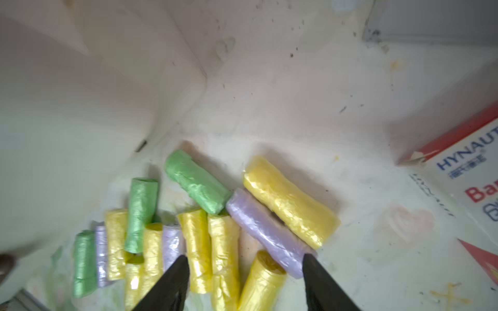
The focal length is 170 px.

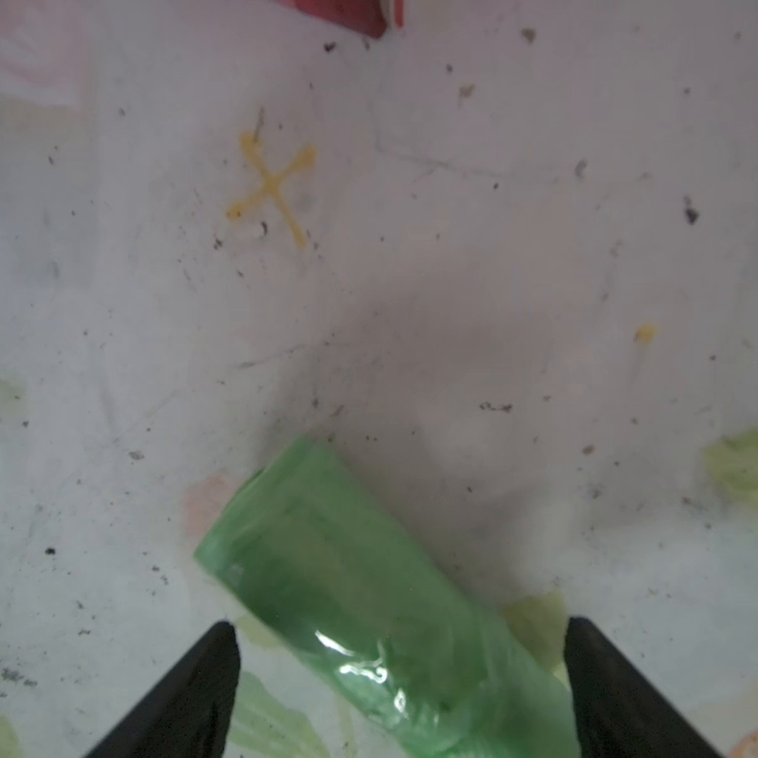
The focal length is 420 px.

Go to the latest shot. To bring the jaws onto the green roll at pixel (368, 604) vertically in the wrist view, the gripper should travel 11 mm up.
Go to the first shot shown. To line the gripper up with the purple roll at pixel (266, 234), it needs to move 23 mm right.
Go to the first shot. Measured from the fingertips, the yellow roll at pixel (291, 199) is 101 mm away.
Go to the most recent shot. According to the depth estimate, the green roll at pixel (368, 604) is 89 mm from the camera.
